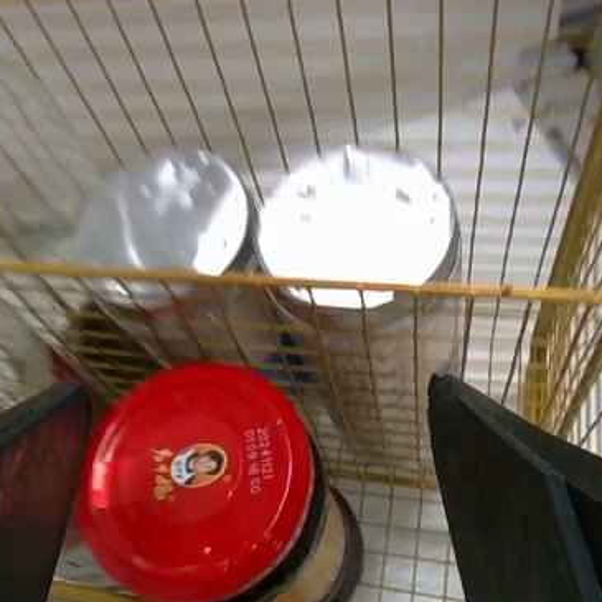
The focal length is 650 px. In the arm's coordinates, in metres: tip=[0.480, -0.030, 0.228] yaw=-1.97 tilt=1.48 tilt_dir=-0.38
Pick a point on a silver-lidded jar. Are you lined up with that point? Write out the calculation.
Silver-lidded jar: pixel (363, 216)
Going straight down, the gripper lands at: (285, 442)
Gap right in the image ≈ 0.028 m
Gap up in the image ≈ 0.058 m
Image right, in the arm's axes = (cos(yaw), sin(yaw)) = (cos(-1.97), sin(-1.97)) = (-0.389, -0.921)
Image up, in the arm's axes = (-sin(yaw), cos(yaw)) = (0.921, -0.389)
Move = gap right × image right + gap up × image up = 0.028 × (-0.389, -0.921) + 0.058 × (0.921, -0.389) = (0.043, -0.048) m
Target = tip + move = (0.480, -0.030) + (0.043, -0.048) = (0.523, -0.078) m
Length of the move = √(0.043² + (-0.048)²) = 0.064 m
Lined up (within 0.02 m)? 0.064 ≥ 0.02, so no
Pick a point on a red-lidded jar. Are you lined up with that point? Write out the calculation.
Red-lidded jar: pixel (208, 505)
Going straight down, the gripper lands at: (285, 442)
Gap right in the image ≈ -0.021 m
Gap up in the image ≈ -0.015 m
Image right, in the arm's axes = (cos(yaw), sin(yaw)) = (cos(-1.97), sin(-1.97)) = (-0.389, -0.921)
Image up, in the arm's axes = (-sin(yaw), cos(yaw)) = (0.921, -0.389)
Move = gap right × image right + gap up × image up = -0.021 × (-0.389, -0.921) + (-0.015) × (0.921, -0.389) = (-0.006, 0.025) m
Target = tip + move = (0.480, -0.030) + (-0.006, 0.025) = (0.474, -0.005) m
Length of the move = √((-0.006)² + 0.025²) = 0.026 m
Lined up (within 0.02 m)? 0.026 ≥ 0.02, so no
